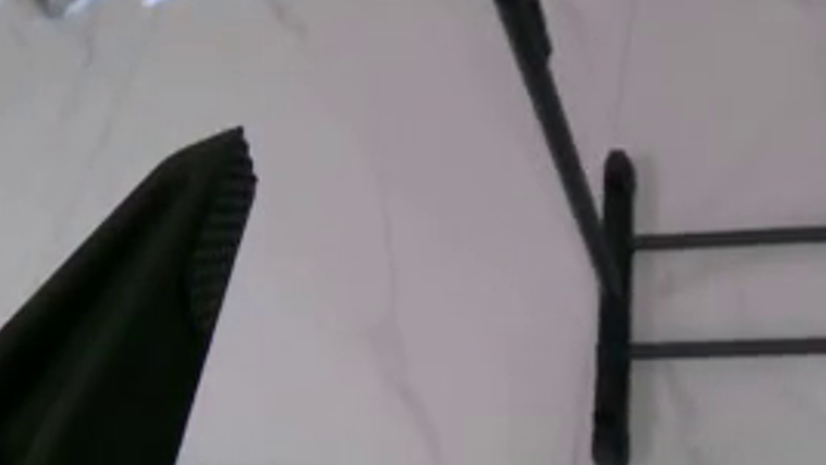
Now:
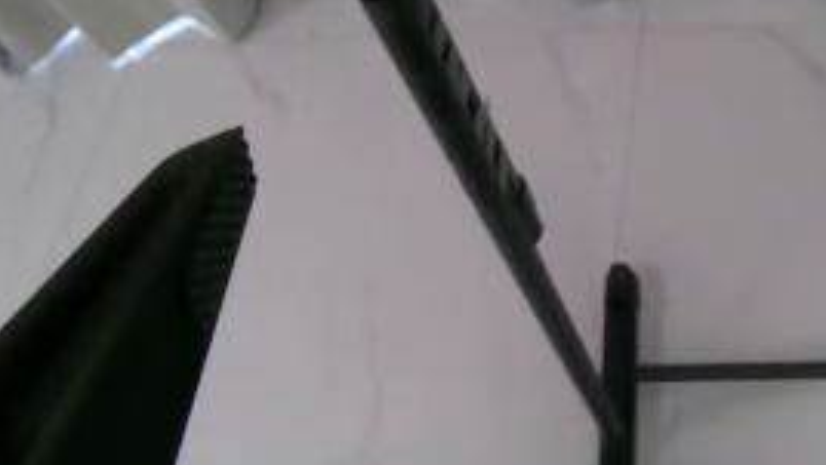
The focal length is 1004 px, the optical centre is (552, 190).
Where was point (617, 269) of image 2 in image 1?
[615, 155]
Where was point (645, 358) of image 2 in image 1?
[641, 230]
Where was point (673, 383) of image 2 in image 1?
[666, 251]
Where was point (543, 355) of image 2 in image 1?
[549, 235]
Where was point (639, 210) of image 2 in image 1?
[635, 109]
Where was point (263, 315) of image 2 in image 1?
[290, 210]
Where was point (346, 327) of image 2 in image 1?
[367, 218]
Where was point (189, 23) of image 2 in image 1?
out of view
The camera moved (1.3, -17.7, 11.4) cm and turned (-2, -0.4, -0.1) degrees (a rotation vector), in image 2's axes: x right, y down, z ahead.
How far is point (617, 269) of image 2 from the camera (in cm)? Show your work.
Match in image 1: (615, 155)
Lens distortion: small
Without the rotation = (615, 155) rotated by (2, 0.4, 0.1) degrees = (622, 120)
Parallax in y = 120 - 269 = -149 px
Pixels from centre = 120 - 190 = -70 px
Depth = (focal length × move down - pixels from centre × move ahead) / parallax = (1004 × (-17.7) - (-70) × 11.4) / (-149) = (-17770.8 - (-798)) / (-149) = -16972.8 / (-149) = 113.9 cm
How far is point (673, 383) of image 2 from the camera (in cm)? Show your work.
Match in image 1: (666, 251)
Lens distortion: small
Without the rotation = (666, 251) rotated by (2, 0.4, 0.1) degrees = (673, 216)
Parallax in y = 216 - 383 = -167 px
Pixels from centre = 216 - 190 = 26 px
Depth = (focal length × move down - pixels from centre × move ahead) / parallax = (1004 × (-17.7) - 26 × 11.4) / (-167) = (-17770.8 - 296.4) / (-167) = -18067.2 / (-167) = 108.2 cm
